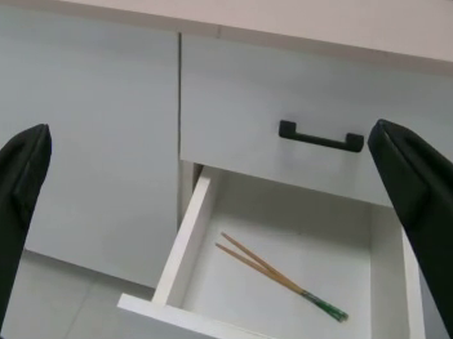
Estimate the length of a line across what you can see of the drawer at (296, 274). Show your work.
Real size ~ 32.5 cm
Edge pixels: (170, 257), (419, 292)
Size in pixels = sqrt((419 - 170)**2 + (292 - 257)**2) = 251 px
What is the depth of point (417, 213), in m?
0.109
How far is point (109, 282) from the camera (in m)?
1.032
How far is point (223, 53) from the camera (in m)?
0.493
